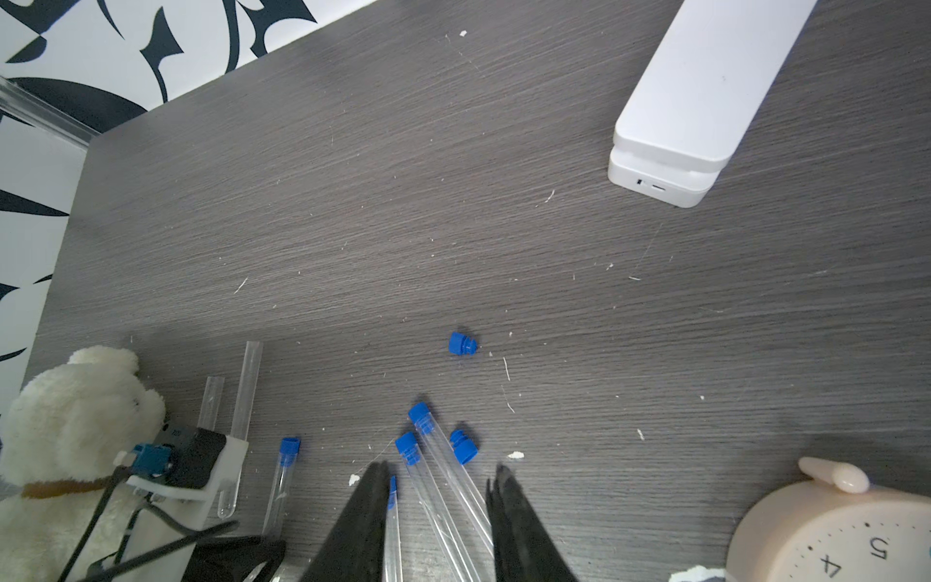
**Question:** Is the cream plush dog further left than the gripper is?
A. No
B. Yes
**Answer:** B

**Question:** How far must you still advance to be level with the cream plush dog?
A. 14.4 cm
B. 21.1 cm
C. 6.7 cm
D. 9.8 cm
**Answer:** A

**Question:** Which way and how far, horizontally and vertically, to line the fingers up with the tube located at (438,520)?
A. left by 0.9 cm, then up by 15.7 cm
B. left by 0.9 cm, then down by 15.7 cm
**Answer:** B

